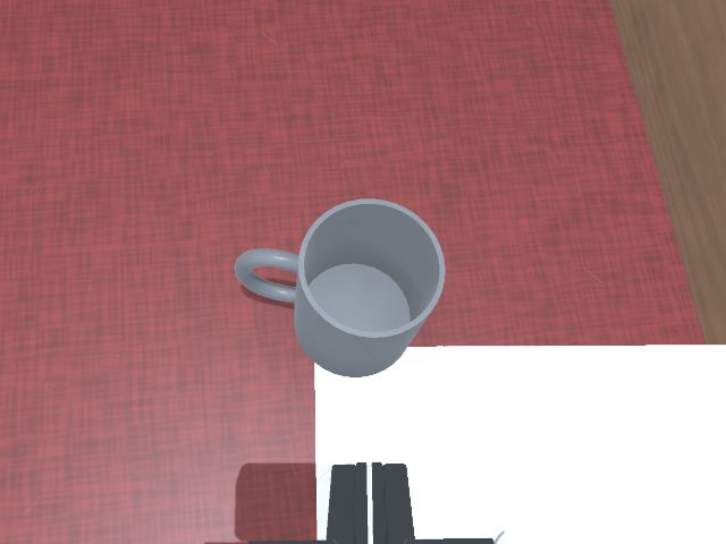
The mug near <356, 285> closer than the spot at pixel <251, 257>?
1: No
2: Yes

1

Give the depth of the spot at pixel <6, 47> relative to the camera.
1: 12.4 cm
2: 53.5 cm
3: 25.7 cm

2

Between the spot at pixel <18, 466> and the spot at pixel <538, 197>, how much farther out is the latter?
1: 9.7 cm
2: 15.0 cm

1

